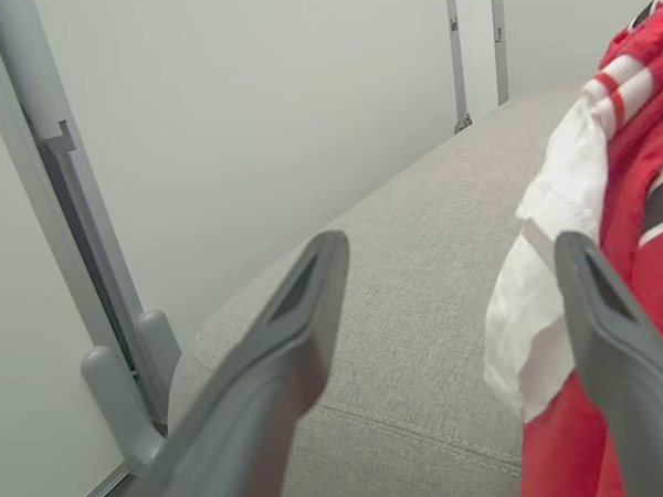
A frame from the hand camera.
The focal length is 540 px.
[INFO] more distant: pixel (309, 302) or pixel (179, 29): pixel (179, 29)
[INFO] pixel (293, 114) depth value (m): 0.945
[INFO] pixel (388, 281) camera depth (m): 0.477
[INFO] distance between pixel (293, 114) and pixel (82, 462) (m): 0.570
